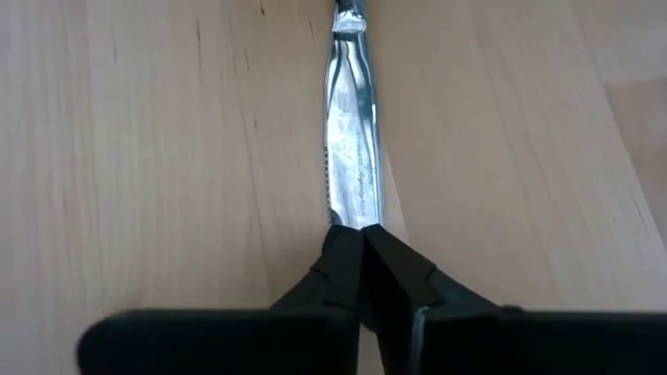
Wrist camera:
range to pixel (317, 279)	6.9 cm
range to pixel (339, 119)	10.8 cm
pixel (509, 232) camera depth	11.3 cm
